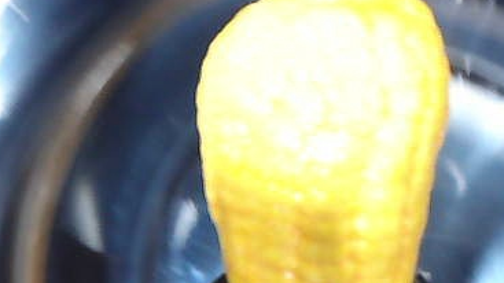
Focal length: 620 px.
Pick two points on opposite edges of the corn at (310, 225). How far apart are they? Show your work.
True span ≈ 3.4 cm
Edge pixels: (217, 225), (423, 225)
Span in pixels = 423 − 217 = 206 px
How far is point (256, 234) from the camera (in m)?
0.10
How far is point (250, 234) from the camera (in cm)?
9.8
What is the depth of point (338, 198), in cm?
9.3
